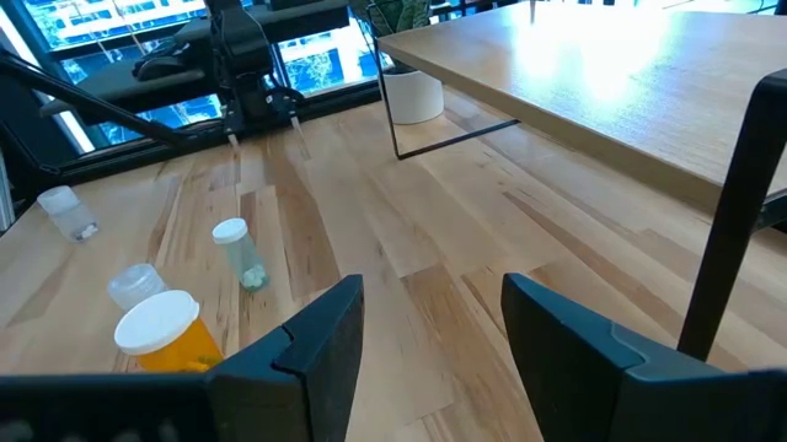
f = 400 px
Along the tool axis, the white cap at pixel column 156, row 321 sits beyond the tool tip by 104 mm.
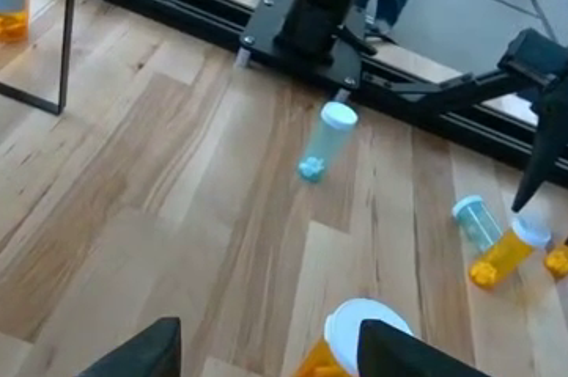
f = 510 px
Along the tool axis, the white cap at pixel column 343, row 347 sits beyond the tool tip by 113 mm.
